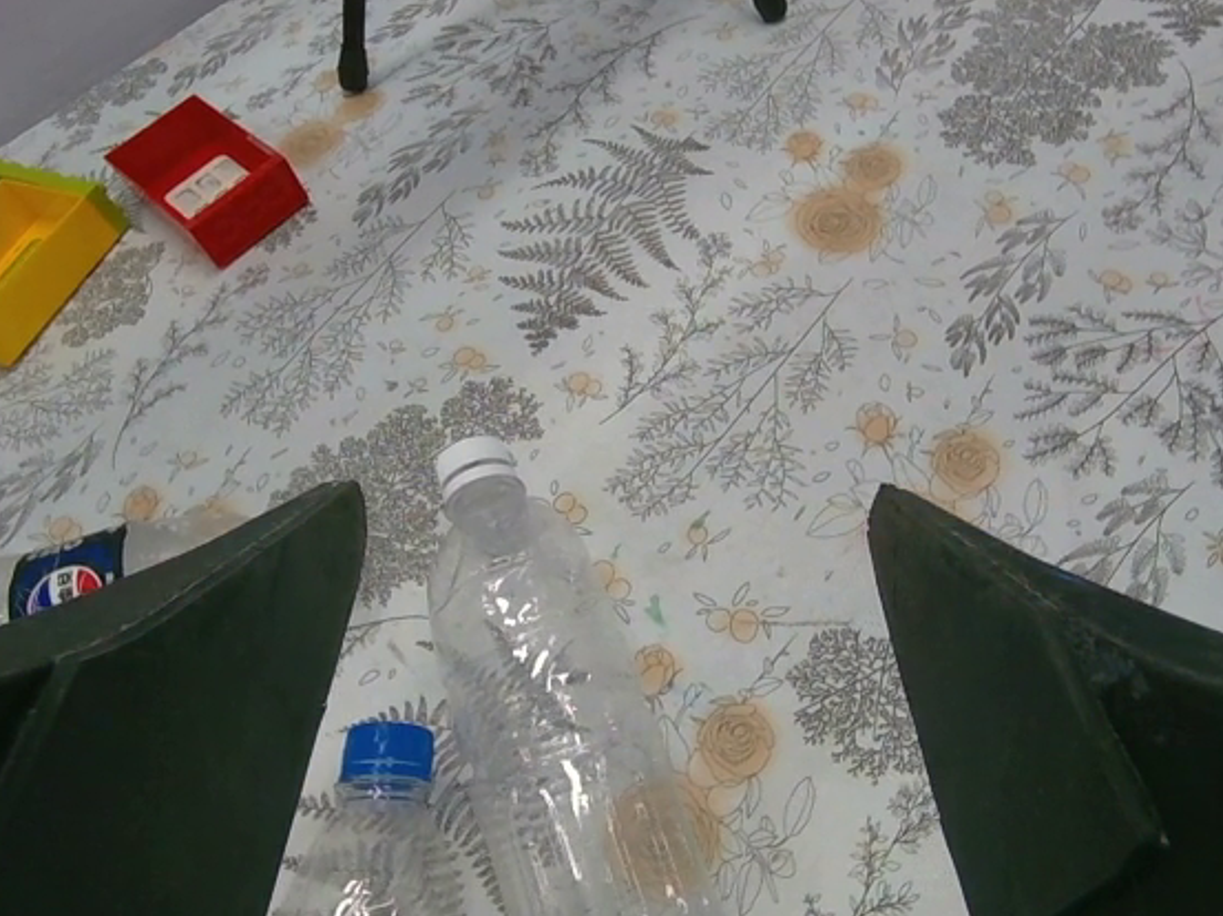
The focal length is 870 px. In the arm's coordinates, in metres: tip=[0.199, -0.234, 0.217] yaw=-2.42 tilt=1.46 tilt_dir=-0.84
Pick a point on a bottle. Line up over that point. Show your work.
Bottle: at (587, 824)
Where the gripper would land: (685, 752)
Gap right in the image ≈ -0.035 m
Gap up in the image ≈ -0.024 m
Image right, in the arm's axes = (cos(yaw), sin(yaw)) = (cos(-2.42), sin(-2.42)) = (-0.751, -0.661)
Image up, in the arm's axes = (-sin(yaw), cos(yaw)) = (0.661, -0.751)
Move = gap right * image right + gap up * image up = -0.035 * (-0.751, -0.661) + (-0.024) * (0.661, -0.751) = (0.010, 0.041) m
Target = tip + move = (0.199, -0.234) + (0.010, 0.041) = (0.209, -0.193) m
Length of the move = sqrt(0.010^2 + 0.041^2) = 0.042 m
Already lined up (within 0.02 m)? 0.042 >= 0.02, so no
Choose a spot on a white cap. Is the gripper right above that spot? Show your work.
White cap: at (474, 459)
Where the gripper would land: (685, 752)
Gap right in the image ≈ -0.075 m
Gap up in the image ≈ 0.099 m
Image right, in the arm's axes = (cos(yaw), sin(yaw)) = (cos(-2.42), sin(-2.42)) = (-0.751, -0.661)
Image up, in the arm's axes = (-sin(yaw), cos(yaw)) = (0.661, -0.751)
Move = gap right * image right + gap up * image up = -0.075 * (-0.751, -0.661) + 0.099 * (0.661, -0.751) = (0.122, -0.025) m
Target = tip + move = (0.199, -0.234) + (0.122, -0.025) = (0.321, -0.259) m
Length of the move = sqrt(0.122^2 + (-0.025)^2) = 0.125 m
Lined up (within 0.02 m)? 0.125 >= 0.02, so no
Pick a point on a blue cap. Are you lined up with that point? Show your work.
Blue cap: at (381, 748)
Where the gripper would land: (685, 752)
Gap right in the image ≈ -0.097 m
Gap up in the image ≈ -0.006 m
Image right, in the arm's axes = (cos(yaw), sin(yaw)) = (cos(-2.42), sin(-2.42)) = (-0.751, -0.661)
Image up, in the arm's axes = (-sin(yaw), cos(yaw)) = (0.661, -0.751)
Move = gap right * image right + gap up * image up = -0.097 * (-0.751, -0.661) + (-0.006) * (0.661, -0.751) = (0.069, 0.069) m
Target = tip + move = (0.199, -0.234) + (0.069, 0.069) = (0.268, -0.165) m
Length of the move = sqrt(0.069^2 + 0.069^2) = 0.098 m
Lined up (within 0.02 m)? 0.098 >= 0.02, so no
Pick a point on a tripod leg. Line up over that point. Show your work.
Tripod leg: at (768, 1)
Where the gripper would land: (685, 752)
Gap right in the image ≈ 0.065 m
Gap up in the image ≈ 0.408 m
Image right, in the arm's axes = (cos(yaw), sin(yaw)) = (cos(-2.42), sin(-2.42)) = (-0.751, -0.661)
Image up, in the arm's axes = (-sin(yaw), cos(yaw)) = (0.661, -0.751)
Move = gap right * image right + gap up * image up = 0.065 * (-0.751, -0.661) + 0.408 * (0.661, -0.751) = (0.221, -0.349) m
Target = tip + move = (0.199, -0.234) + (0.221, -0.349) = (0.420, -0.583) m
Length of the move = sqrt(0.221^2 + (-0.349)^2) = 0.413 m
Already lined up (within 0.02 m)? 0.413 >= 0.02, so no
